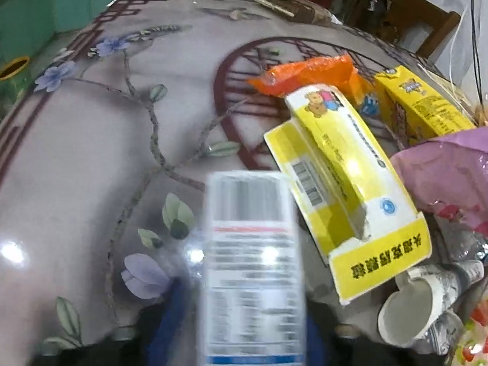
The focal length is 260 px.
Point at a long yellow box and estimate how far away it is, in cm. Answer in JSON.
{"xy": [345, 187], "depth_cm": 14.9}
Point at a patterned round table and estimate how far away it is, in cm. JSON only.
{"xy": [68, 161], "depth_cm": 17.1}
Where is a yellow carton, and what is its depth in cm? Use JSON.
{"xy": [423, 110], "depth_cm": 14.8}
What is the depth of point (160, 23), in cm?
31.8
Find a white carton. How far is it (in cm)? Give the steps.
Pixel: (252, 289)
Endpoints: (199, 303), (305, 303)
Apparent span = 305 - 199 = 106 px
Actual span ≈ 4.0 cm
Depth = focal length * actual span / apparent span = 260 * 4.0 / 106 = 9.8 cm
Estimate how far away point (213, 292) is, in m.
0.096
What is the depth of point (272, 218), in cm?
11.0
